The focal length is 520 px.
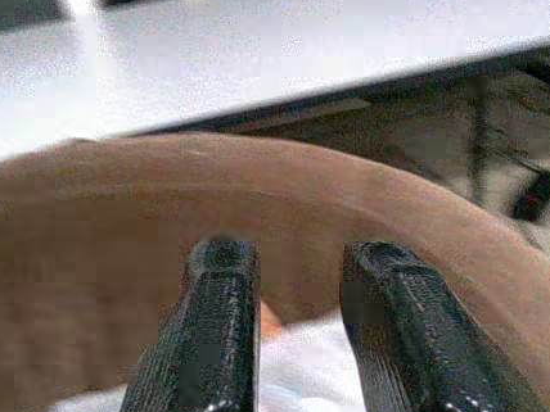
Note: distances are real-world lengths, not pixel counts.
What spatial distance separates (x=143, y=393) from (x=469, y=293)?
0.962 ft

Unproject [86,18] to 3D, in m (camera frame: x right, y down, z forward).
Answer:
(-0.362, -0.360, 0.993)

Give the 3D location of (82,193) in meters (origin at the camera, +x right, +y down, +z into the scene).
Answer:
(-0.157, -0.010, 0.419)

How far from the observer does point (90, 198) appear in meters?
0.415

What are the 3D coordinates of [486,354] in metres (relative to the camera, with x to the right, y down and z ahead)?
(0.026, 0.019, 0.065)

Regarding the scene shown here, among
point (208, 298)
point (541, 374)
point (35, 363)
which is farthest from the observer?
point (35, 363)

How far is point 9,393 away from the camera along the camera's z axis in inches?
15.14

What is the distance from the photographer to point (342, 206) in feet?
1.230

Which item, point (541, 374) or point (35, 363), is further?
point (35, 363)

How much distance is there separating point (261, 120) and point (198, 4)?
0.523 metres

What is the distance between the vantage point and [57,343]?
39.0cm

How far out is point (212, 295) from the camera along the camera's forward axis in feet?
0.235

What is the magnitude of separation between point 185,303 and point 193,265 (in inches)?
0.43

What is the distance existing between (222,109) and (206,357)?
0.490 metres

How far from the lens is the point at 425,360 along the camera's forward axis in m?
0.064

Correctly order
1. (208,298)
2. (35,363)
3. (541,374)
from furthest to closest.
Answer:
(35,363) > (541,374) > (208,298)

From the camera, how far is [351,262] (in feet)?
0.307

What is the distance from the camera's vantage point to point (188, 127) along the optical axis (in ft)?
1.726

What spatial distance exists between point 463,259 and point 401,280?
27.2 cm

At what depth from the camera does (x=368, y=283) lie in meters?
0.084

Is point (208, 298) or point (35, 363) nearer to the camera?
point (208, 298)
